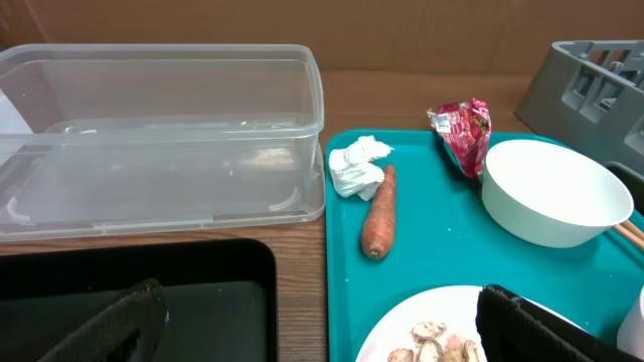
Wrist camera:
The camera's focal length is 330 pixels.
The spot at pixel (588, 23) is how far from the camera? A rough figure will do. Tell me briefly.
That's 55 cm.

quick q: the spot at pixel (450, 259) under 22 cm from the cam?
No.

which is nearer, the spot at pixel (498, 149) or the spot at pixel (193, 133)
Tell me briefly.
The spot at pixel (193, 133).

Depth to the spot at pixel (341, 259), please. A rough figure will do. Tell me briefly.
Estimated at 27 cm.

